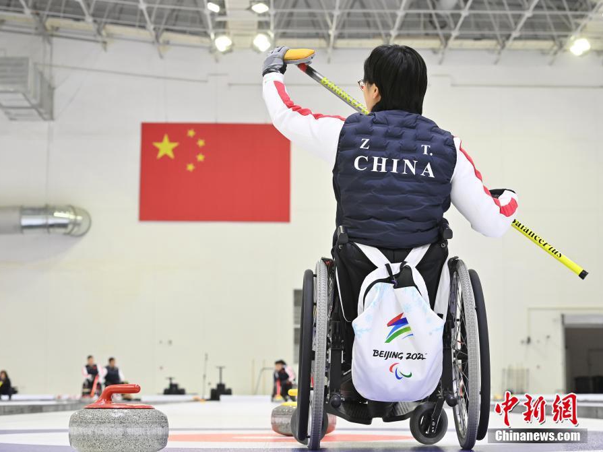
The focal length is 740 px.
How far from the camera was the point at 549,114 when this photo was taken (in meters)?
22.0

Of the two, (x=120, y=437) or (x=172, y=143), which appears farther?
(x=172, y=143)

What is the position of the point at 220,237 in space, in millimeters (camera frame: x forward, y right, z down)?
(21082, -2312, 328)

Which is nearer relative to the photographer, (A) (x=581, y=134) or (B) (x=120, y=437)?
(B) (x=120, y=437)

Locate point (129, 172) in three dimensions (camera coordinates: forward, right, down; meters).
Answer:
(21.47, -5.03, -1.55)

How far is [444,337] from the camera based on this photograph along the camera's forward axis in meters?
3.00

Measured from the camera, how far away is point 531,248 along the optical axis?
21.2m

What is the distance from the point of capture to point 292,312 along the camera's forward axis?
20827mm

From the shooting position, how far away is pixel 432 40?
21942 mm

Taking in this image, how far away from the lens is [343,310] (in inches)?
116

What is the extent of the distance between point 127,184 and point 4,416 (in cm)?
1235

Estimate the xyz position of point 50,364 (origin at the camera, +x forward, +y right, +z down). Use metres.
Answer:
(20.42, -6.97, 3.85)

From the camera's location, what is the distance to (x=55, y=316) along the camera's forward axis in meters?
20.7

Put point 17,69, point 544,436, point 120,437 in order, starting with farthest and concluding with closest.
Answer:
point 17,69 → point 544,436 → point 120,437

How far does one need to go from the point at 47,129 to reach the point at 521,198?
14.0 metres

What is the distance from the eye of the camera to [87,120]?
21.8 metres

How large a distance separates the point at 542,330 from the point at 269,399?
26.2 feet

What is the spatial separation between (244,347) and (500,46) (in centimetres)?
1152

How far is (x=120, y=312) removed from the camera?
20.7 metres

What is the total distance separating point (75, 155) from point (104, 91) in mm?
2123

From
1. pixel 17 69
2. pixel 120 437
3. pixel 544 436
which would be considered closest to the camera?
pixel 120 437

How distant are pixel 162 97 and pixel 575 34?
11972 millimetres
